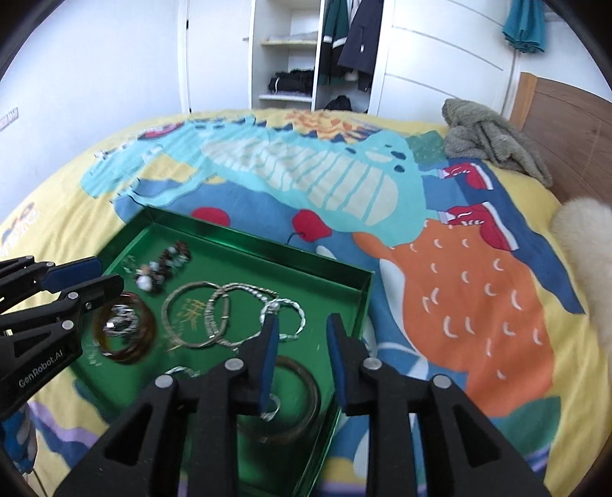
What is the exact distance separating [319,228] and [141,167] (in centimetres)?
44.4

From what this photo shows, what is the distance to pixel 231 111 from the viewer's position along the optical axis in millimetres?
813

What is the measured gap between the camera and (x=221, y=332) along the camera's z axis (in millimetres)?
192

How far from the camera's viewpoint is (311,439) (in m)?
0.137

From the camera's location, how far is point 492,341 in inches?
6.04

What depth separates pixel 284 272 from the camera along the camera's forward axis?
0.242 metres

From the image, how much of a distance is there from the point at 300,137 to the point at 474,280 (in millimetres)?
493

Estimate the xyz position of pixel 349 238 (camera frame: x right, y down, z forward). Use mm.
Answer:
(54, -22, 267)

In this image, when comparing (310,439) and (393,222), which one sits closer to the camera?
(310,439)

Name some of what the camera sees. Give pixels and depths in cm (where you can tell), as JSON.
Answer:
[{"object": "beaded silver bracelet", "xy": [218, 310]}, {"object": "green tray", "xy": [249, 239], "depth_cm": 23.8}, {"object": "amber bangle", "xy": [147, 333]}, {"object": "thin silver bangle", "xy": [172, 302]}, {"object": "dark bangle", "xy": [306, 382]}, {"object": "twisted silver ring bracelet", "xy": [300, 312]}]

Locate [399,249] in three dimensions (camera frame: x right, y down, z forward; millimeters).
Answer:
(114, -9, 261)

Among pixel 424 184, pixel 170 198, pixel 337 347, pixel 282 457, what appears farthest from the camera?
pixel 424 184

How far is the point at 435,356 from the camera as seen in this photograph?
16.3 centimetres

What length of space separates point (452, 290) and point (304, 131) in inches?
21.14

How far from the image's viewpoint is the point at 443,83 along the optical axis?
78.4 cm

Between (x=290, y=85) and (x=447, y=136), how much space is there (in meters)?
1.162

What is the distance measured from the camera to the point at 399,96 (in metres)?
0.928

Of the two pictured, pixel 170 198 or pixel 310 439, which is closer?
pixel 310 439
